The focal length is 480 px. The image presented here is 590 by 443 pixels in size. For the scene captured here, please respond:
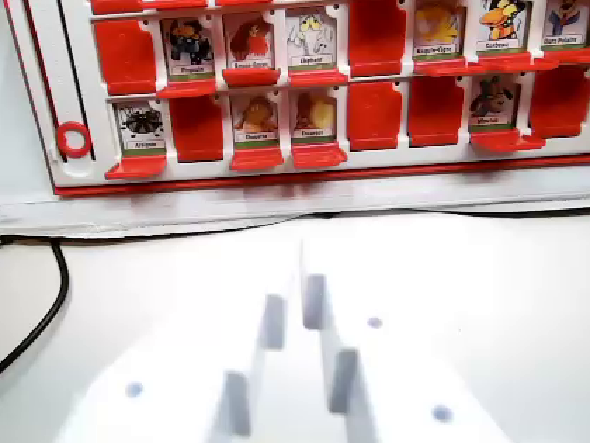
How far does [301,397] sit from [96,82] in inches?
7.75

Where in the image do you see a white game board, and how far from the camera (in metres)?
(18, 54), 0.237 metres

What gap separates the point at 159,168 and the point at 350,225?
115 millimetres

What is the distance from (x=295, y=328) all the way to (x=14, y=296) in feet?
0.534

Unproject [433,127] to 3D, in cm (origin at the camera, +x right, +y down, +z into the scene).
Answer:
(7.4, -5.1, 27.1)

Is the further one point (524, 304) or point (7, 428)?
point (524, 304)

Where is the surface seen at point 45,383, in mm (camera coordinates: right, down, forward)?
(-134, 87, 254)

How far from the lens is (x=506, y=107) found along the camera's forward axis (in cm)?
27.7

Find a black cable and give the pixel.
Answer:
(18, 356)

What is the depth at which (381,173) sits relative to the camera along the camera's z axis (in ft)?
0.926

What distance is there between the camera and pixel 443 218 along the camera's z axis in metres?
0.294

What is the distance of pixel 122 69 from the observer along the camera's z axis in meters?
0.243

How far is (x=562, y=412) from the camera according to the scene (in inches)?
10.26

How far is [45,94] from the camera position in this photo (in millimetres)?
249

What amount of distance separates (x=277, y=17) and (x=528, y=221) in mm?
183

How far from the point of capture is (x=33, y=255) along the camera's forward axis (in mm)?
278

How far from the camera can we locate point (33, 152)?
28.7 centimetres

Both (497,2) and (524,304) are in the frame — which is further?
(524,304)
